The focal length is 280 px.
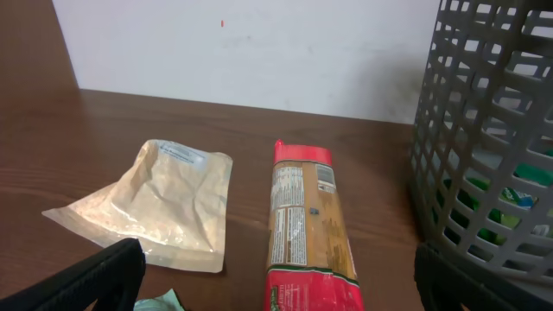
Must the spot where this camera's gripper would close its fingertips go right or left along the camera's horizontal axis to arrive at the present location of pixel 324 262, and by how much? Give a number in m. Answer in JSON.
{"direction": "right", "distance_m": 0.042}

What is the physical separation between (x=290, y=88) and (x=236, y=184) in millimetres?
289

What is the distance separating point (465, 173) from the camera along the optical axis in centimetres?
23.3

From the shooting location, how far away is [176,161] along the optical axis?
361mm

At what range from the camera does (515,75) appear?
0.181 metres

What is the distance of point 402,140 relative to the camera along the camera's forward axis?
0.537m

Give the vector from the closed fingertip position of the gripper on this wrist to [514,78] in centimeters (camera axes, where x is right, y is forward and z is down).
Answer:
(15.5, 8.6, -8.5)

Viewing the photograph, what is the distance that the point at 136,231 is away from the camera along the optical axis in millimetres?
273

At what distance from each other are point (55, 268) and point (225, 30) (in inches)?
18.72

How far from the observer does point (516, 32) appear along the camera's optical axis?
6.93 inches

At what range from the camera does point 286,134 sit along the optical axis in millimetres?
530

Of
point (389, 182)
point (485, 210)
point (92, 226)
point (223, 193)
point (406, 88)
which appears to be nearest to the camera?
point (485, 210)

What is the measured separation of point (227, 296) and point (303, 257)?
7.8 cm

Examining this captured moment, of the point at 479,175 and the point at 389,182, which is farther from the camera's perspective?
the point at 389,182

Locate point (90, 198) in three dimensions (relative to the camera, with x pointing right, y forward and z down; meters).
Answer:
(-0.188, 0.277, 0.042)

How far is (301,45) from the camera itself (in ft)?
1.814

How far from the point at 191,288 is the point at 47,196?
0.796 feet

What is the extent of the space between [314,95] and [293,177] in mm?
291

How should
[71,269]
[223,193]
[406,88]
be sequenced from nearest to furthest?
[71,269] < [223,193] < [406,88]

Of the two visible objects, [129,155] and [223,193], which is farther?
[129,155]

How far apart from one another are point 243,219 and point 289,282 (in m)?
0.122

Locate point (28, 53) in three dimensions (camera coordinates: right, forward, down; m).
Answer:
(-0.500, 0.555, -0.204)

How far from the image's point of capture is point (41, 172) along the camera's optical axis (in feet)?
1.284

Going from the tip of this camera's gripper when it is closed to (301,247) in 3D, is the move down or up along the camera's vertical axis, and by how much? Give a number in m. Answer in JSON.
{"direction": "down", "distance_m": 0.052}

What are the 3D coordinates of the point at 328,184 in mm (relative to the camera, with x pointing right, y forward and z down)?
(64, 361, 36)

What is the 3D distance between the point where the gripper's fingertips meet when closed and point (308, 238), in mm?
189
